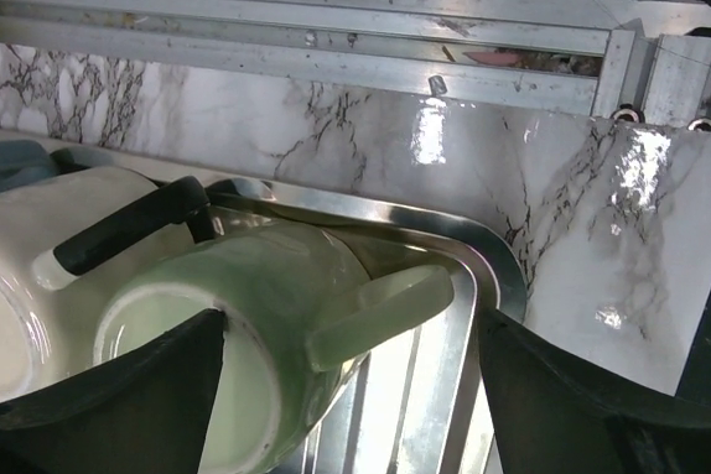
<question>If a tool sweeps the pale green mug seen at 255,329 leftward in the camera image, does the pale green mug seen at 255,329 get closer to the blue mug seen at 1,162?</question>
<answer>yes</answer>
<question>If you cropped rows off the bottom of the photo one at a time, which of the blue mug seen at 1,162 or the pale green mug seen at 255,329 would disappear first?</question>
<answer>the pale green mug</answer>
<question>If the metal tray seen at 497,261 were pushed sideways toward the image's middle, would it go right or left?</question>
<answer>left</answer>
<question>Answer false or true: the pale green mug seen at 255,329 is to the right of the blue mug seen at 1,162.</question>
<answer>true</answer>
